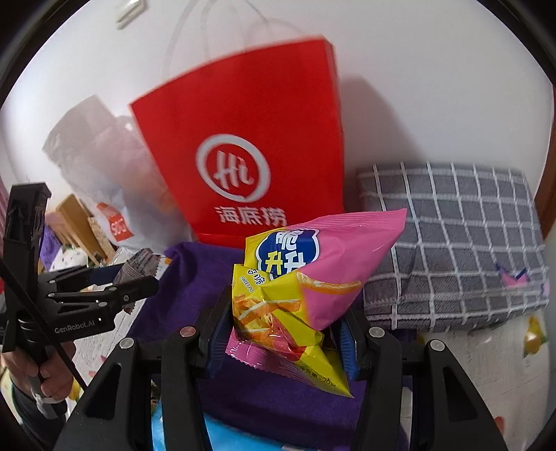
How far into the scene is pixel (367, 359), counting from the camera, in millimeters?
64 mm
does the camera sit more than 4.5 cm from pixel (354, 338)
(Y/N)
Y
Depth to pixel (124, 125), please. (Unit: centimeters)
24.1 cm
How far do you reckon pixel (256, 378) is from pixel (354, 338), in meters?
0.179 m
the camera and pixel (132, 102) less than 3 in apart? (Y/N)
N
